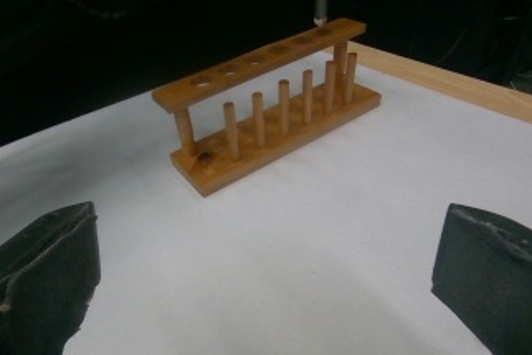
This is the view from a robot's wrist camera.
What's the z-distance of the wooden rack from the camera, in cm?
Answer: 35.1 centimetres from the camera.
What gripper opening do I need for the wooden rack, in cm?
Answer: I'd estimate 10.6 centimetres.
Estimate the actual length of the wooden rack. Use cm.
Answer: I'd say 19.5 centimetres.
